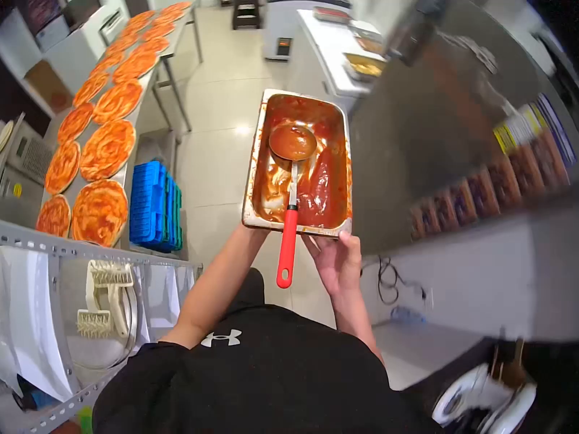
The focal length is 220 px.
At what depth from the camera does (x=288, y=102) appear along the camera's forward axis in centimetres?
38.2

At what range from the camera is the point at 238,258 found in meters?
0.34

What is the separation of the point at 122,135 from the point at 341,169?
28.67 inches

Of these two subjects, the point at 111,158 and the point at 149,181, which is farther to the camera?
the point at 149,181

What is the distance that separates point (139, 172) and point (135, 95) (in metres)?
0.34

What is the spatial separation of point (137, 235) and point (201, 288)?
0.61 meters

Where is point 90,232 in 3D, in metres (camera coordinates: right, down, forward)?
(-0.611, 0.036, 0.476)

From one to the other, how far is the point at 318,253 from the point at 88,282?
0.54 metres

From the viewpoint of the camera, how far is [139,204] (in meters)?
0.75

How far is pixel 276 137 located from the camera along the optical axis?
0.39m

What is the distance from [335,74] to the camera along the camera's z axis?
2.610 feet

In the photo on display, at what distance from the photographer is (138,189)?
0.76 metres

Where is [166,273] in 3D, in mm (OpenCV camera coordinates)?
(-474, 213, 743)

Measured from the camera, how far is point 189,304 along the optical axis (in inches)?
11.98

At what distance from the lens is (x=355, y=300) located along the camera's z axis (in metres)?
0.32

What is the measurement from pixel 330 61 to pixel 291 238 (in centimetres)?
92.1

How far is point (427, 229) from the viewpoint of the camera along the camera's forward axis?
0.48 metres

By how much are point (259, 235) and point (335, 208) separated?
0.13 m

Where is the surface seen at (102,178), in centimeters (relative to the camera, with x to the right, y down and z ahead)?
(-59.6, -13.6, 52.0)
